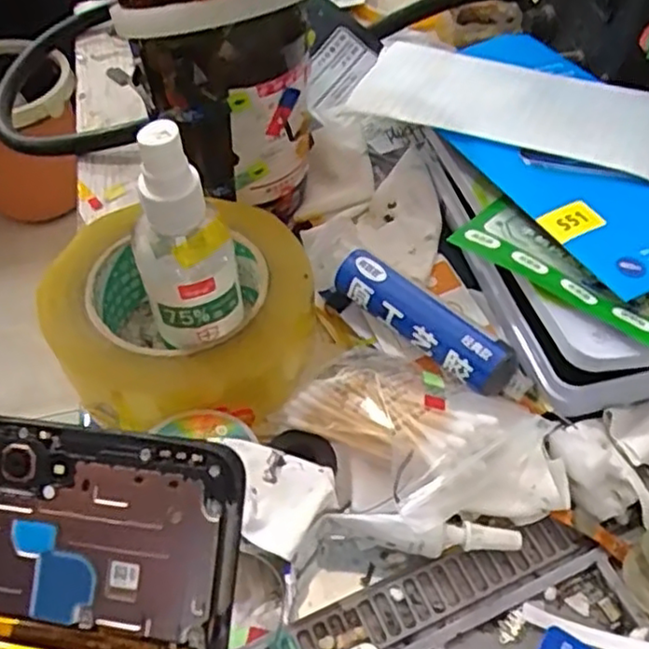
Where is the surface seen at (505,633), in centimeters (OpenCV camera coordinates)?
(6.9, 11.7, 25.6)

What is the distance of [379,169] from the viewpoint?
0.413 metres

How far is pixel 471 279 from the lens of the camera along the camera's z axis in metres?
0.349

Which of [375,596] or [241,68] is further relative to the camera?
[241,68]

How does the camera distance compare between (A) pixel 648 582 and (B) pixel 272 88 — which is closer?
(A) pixel 648 582

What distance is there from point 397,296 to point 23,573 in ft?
0.645

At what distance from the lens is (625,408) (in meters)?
0.294

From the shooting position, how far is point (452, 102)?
1.212ft

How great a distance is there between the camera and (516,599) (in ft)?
0.861

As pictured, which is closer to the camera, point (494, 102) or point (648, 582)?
point (648, 582)

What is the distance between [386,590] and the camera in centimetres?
26.6

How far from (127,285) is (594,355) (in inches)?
8.78

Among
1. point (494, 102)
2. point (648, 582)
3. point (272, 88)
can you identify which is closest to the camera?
point (648, 582)

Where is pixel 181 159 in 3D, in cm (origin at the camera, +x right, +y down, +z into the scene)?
(-4.9, -5.7, 23.3)

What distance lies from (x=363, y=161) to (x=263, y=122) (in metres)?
0.077

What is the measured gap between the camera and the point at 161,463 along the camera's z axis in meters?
0.149

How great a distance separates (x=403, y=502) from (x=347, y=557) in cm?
5.1

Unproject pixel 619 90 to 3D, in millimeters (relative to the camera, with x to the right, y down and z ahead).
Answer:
(167, -133, 384)

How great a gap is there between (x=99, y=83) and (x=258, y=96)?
24.6 centimetres

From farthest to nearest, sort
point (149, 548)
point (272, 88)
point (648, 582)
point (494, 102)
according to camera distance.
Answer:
point (494, 102) → point (272, 88) → point (648, 582) → point (149, 548)

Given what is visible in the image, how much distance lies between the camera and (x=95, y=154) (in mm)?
445

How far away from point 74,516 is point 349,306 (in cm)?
21.0

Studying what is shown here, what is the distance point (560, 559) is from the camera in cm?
27.3
